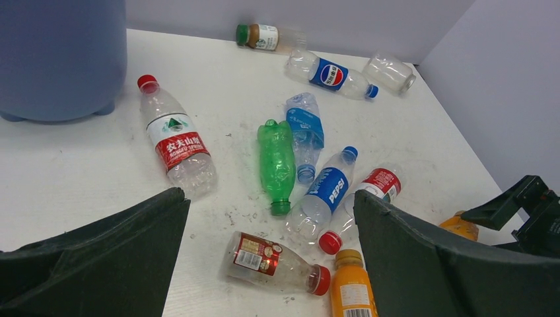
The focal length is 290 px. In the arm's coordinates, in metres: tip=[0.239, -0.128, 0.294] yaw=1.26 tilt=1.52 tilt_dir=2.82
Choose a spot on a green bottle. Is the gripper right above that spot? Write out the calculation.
Green bottle: pixel (275, 138)
Going straight down, the gripper lands at: (202, 296)
Offset right in the picture ≈ 0.072 m
Offset up in the picture ≈ 0.240 m
Picture right, in the arm's axes = (cos(yaw), sin(yaw)) = (cos(1.26), sin(1.26)) = (0.306, 0.952)
Picture up, in the arm's axes = (-sin(yaw), cos(yaw)) = (-0.952, 0.306)
Move = offset right × picture right + offset up × picture up = 0.072 × (0.306, 0.952) + 0.240 × (-0.952, 0.306) = (-0.206, 0.142) m
New position = tip + move = (0.239, -0.128) + (-0.206, 0.142) = (0.033, 0.014) m
Length of the move = √((-0.206)² + 0.142²) = 0.250 m
Lined up (within 0.02 m)? 0.250 ≥ 0.02, so no
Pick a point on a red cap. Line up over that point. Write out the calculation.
Red cap: pixel (329, 240)
Going straight down, the gripper lands at: (202, 296)
Offset right in the picture ≈ 0.169 m
Offset up in the picture ≈ 0.083 m
Picture right, in the arm's axes = (cos(yaw), sin(yaw)) = (cos(1.26), sin(1.26)) = (0.306, 0.952)
Picture up, in the arm's axes = (-sin(yaw), cos(yaw)) = (-0.952, 0.306)
Move = offset right × picture right + offset up × picture up = 0.169 × (0.306, 0.952) + 0.083 × (-0.952, 0.306) = (-0.027, 0.186) m
New position = tip + move = (0.239, -0.128) + (-0.027, 0.186) = (0.212, 0.058) m
Length of the move = √((-0.027)² + 0.186²) = 0.188 m
Lined up to begin with (within 0.02 m)? 0.188 ≥ 0.02, so no
